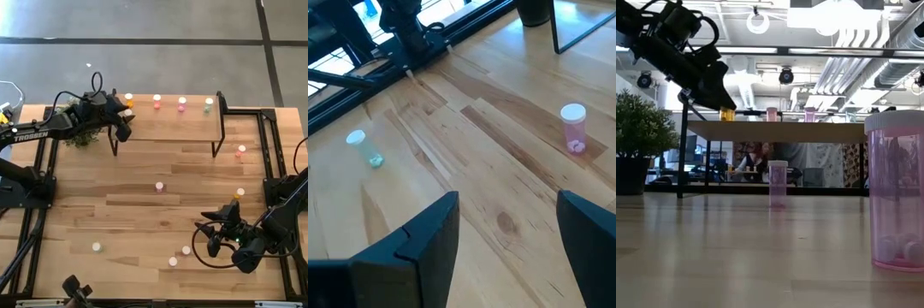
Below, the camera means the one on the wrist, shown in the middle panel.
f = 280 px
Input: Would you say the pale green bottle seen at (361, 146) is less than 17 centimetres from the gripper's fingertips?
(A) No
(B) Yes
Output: A
